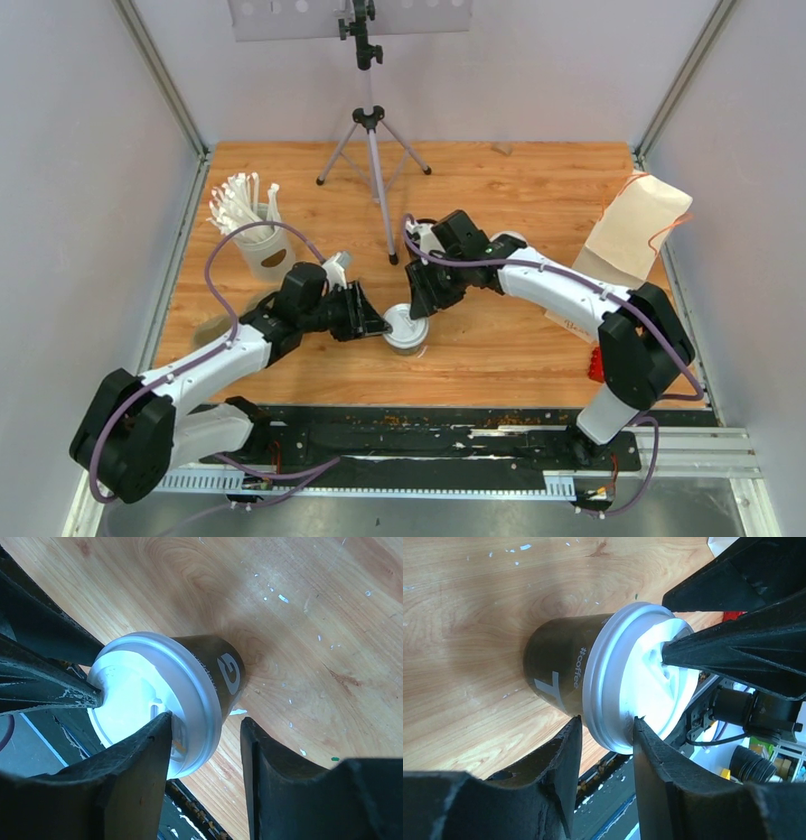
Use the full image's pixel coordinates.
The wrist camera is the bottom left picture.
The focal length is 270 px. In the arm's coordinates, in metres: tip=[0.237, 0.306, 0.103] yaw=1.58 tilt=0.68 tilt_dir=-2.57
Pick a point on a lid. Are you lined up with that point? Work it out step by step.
Lid: pixel (141, 682)
Where the gripper would land, going straight down: (205, 719)
Offset right in the image ≈ -0.030 m
Offset up in the image ≈ 0.022 m
Image right, in the arm's axes = (cos(yaw), sin(yaw)) = (cos(1.58), sin(1.58)) = (-0.009, 1.000)
Image up, in the arm's axes = (-sin(yaw), cos(yaw)) = (-1.000, -0.009)
Move = offset right × image right + offset up × image up = -0.030 × (-0.009, 1.000) + 0.022 × (-1.000, -0.009) = (-0.022, -0.030) m
Target = tip + move = (0.237, 0.306) + (-0.022, -0.030) = (0.215, 0.276) m
Length of the move = √((-0.022)² + (-0.030)²) = 0.037 m
Lined up (within 0.02 m)? 0.037 ≥ 0.02, so no
